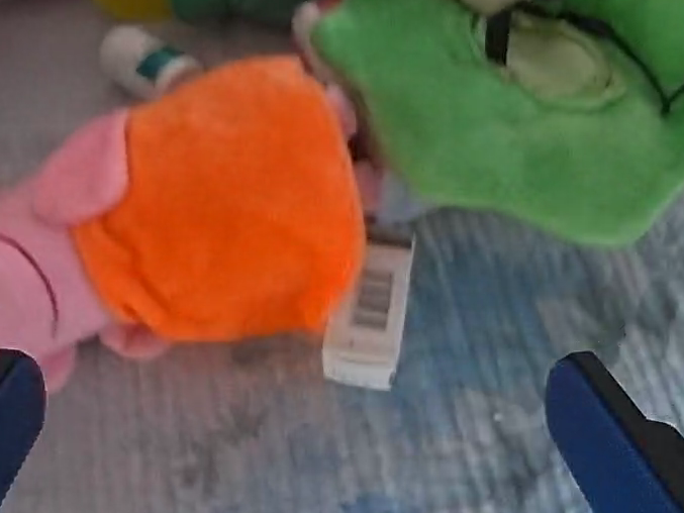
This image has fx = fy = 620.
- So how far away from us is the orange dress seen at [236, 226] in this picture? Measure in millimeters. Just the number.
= 205
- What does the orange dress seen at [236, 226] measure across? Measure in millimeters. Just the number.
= 97
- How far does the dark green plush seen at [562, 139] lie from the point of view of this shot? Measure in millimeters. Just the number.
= 237
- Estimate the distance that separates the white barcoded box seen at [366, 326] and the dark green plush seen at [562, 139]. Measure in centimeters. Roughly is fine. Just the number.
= 11
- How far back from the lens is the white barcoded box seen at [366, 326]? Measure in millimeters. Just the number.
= 234
